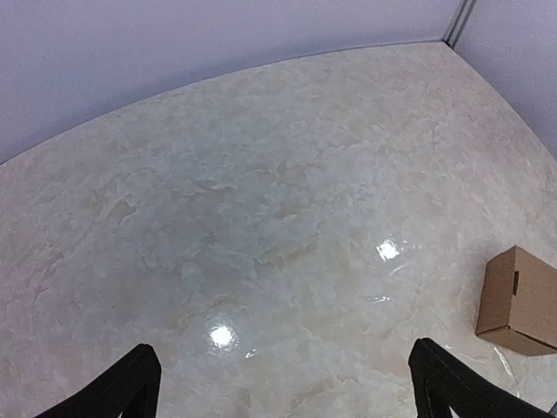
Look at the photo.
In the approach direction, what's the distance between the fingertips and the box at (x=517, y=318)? 0.10 m
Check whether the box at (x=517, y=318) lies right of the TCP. yep
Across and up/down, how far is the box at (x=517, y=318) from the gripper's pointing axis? 0.25 m right / 0.12 m down
